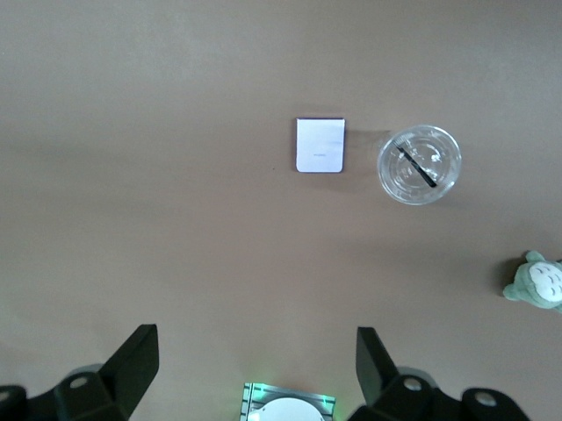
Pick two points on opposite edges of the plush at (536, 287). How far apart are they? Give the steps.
Physical size ~ 7.9 cm
Edges: (532, 303), (544, 258)
Size in the image = sqrt((544 - 532)**2 + (303 - 258)**2) = 47 px
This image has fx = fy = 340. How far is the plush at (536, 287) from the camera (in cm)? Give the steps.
Distance = focal length * physical size / size in the image = 340 * 7.9 / 47 = 57.1 cm
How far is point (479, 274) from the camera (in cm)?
60.0
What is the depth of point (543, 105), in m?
0.507
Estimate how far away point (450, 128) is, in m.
0.528
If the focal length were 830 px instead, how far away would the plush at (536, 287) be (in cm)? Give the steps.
Distance = focal length * physical size / size in the image = 830 * 7.9 / 47 = 139.5 cm
